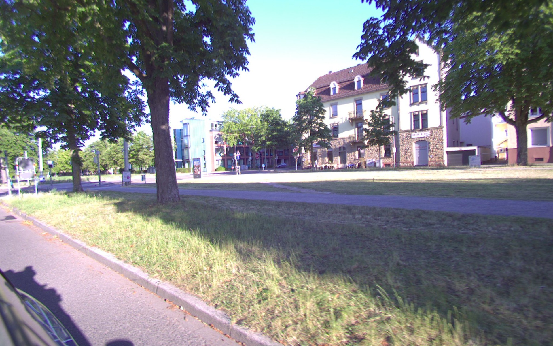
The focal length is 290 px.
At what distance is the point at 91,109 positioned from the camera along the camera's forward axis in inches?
682

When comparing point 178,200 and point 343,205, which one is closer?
point 343,205

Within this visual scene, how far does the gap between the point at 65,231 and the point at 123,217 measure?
131 centimetres

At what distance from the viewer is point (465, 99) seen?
22486mm

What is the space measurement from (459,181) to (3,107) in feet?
80.6

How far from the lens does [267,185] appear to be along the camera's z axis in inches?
676

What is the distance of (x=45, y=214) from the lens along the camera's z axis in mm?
9841

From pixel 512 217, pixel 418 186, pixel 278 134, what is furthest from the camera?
pixel 278 134

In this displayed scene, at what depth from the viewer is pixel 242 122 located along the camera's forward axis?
74.0 metres

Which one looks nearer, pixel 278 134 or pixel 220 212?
pixel 220 212

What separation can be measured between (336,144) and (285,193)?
3807 cm

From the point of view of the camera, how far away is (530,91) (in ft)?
68.4

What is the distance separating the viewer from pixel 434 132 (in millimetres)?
37835

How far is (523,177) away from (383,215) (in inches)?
472

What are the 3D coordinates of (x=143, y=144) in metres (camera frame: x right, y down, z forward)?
(-27.61, -5.70, 61.43)

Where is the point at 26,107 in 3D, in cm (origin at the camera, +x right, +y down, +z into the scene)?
(-1428, -361, 1667)

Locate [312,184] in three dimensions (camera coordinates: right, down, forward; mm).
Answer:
(2209, 671, 15794)

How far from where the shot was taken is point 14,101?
16433 millimetres

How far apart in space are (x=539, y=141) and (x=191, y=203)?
128 feet

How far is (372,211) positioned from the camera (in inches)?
258

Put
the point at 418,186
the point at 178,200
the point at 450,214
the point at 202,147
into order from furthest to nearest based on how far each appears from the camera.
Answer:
the point at 202,147 > the point at 418,186 > the point at 178,200 > the point at 450,214

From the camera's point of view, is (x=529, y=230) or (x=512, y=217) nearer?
(x=529, y=230)

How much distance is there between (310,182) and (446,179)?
712 cm
